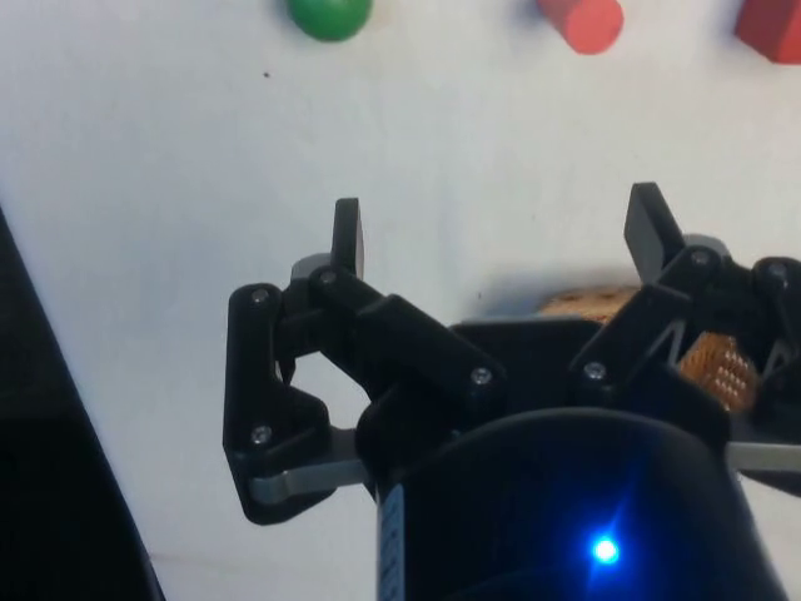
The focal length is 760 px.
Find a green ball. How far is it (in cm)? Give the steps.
Position in the image: (327, 19)
Edges: (293, 20), (366, 20)
Span in pixels = 366 - 293 = 73 px
Physical span ~ 3.6 cm
Depth = focal length * physical span / span in pixels = 760 * 3.6 / 73 = 37.5 cm
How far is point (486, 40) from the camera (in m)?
0.423
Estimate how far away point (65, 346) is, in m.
0.527
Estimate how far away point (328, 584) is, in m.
0.721
